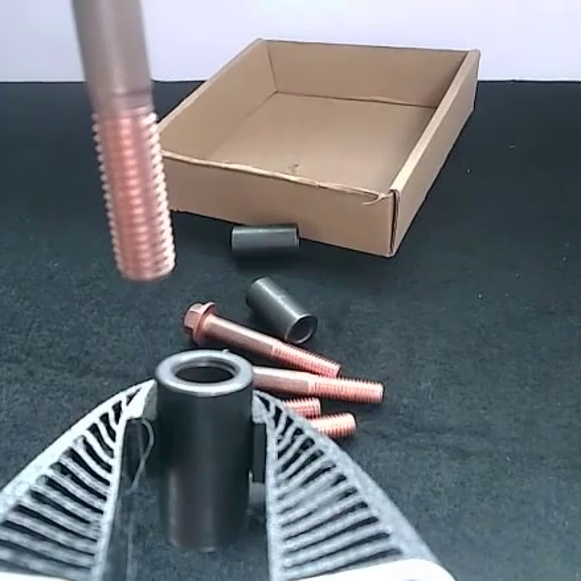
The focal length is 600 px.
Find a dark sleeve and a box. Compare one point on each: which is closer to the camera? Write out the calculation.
Dark sleeve: pixel (203, 457), depth ≈ 12.1 cm
Box: pixel (326, 126), depth ≈ 41.1 cm
Compare the depths: 12.1 < 41.1
Closer to the camera: dark sleeve
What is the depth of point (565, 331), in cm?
27.5
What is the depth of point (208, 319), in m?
0.285
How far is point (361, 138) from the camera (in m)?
0.393
